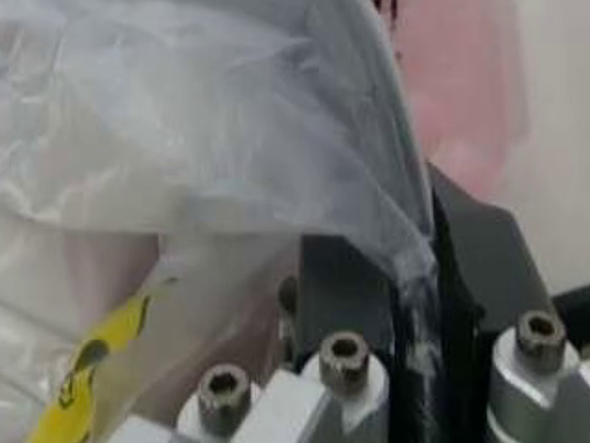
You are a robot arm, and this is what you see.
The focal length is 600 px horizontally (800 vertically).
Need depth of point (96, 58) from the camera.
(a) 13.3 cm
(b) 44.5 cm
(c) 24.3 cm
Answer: (a)
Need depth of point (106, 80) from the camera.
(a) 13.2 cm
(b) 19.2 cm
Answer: (a)
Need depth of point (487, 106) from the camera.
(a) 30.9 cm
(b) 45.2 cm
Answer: (a)
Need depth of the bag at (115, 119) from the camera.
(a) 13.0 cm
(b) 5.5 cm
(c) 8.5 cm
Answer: (a)
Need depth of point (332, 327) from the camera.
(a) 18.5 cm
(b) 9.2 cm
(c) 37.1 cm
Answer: (b)
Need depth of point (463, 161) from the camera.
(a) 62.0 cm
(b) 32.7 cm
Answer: (b)
